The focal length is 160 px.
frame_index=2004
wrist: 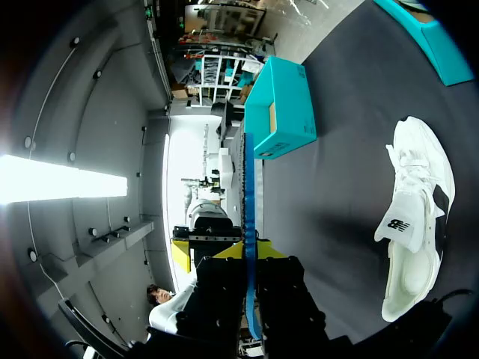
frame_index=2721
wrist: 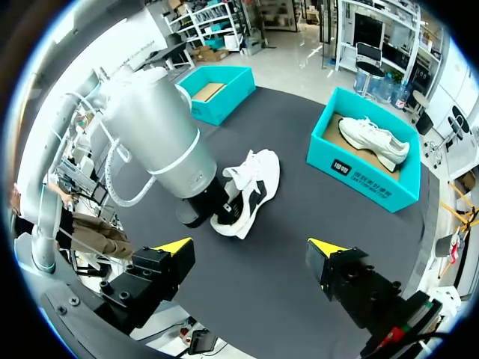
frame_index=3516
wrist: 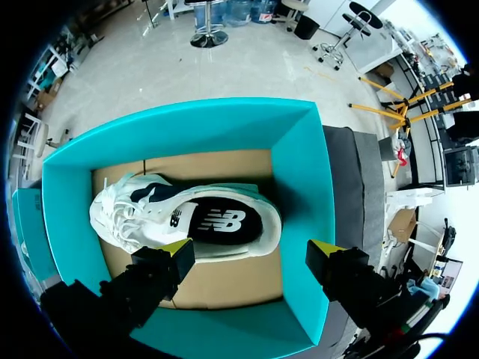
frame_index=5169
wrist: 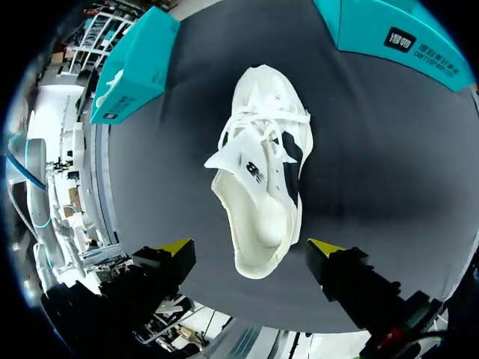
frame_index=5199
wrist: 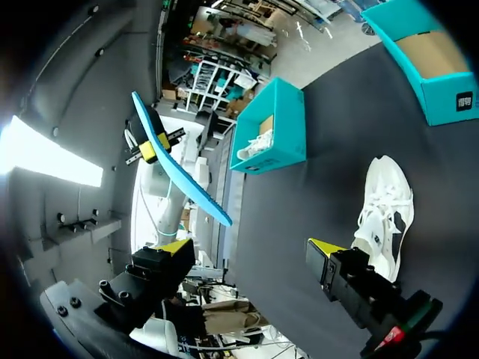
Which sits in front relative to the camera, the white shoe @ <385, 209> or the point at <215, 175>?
The white shoe @ <385, 209>
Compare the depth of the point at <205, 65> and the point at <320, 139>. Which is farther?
The point at <205, 65>
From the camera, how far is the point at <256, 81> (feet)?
Around 9.6 feet
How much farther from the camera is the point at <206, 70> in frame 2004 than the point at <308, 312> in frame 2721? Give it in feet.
8.0 feet
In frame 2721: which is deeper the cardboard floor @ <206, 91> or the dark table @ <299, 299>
The cardboard floor
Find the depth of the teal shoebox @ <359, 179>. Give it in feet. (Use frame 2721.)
Around 1.2 feet
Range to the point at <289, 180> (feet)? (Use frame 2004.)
Around 2.0 feet
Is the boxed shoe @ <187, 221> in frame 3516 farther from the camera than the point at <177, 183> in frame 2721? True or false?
False
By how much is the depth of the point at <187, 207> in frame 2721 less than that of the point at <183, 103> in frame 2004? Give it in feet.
13.6 feet
